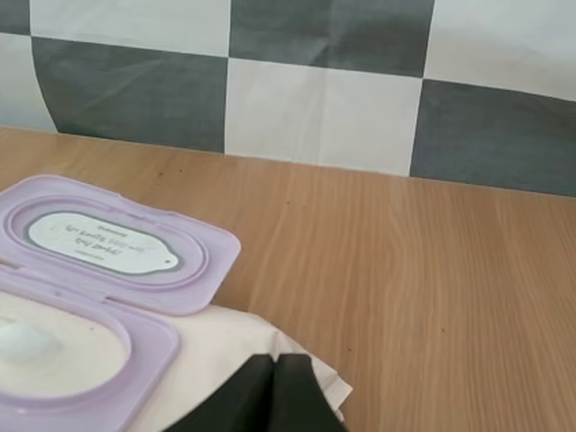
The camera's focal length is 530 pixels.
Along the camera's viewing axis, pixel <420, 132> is 16.6 inches out.
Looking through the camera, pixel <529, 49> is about 14.7 inches away.
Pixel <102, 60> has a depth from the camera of 17.4 inches.
